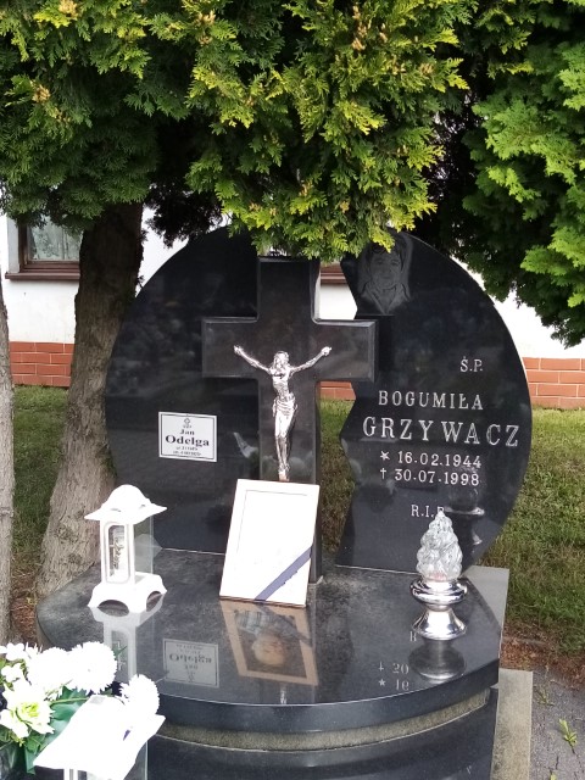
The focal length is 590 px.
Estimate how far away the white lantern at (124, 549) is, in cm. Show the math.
Endpoints: (129, 484), (130, 613)
True span: about 33.8 cm
Span in the image = sqrt((130 - 129)^2 + (613 - 484)^2) = 129 px
Distance from the camera = focal length * true span / span in the image = 590 * 33.8 / 129 = 154.6 cm
